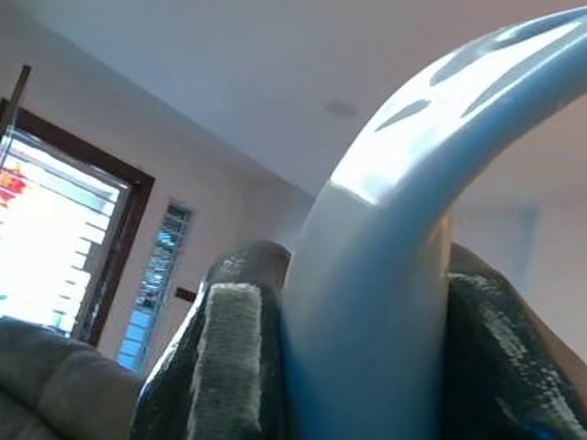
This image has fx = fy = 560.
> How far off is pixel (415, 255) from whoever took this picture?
0.061m
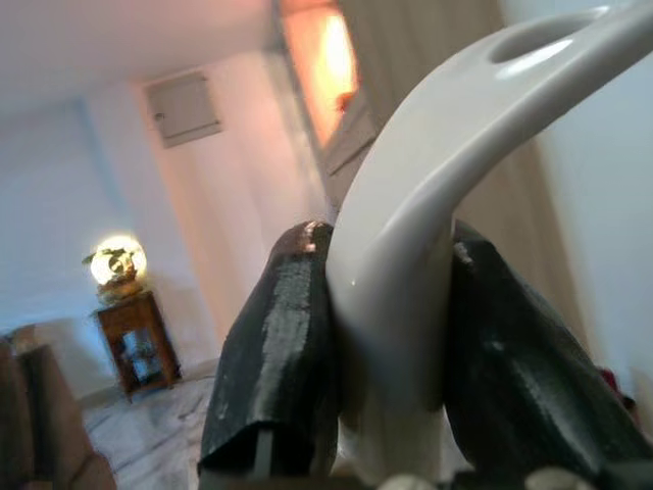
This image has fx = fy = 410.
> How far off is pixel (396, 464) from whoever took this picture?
0.077m
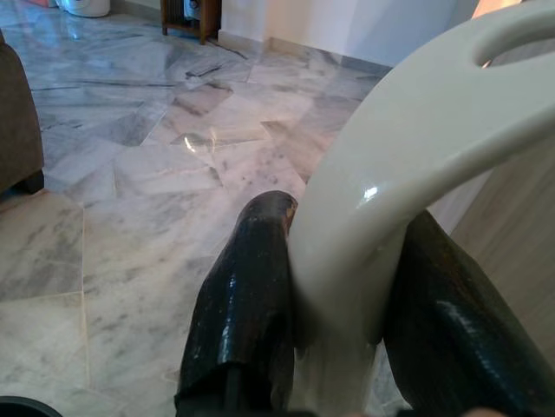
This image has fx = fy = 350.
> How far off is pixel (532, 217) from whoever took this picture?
0.573m
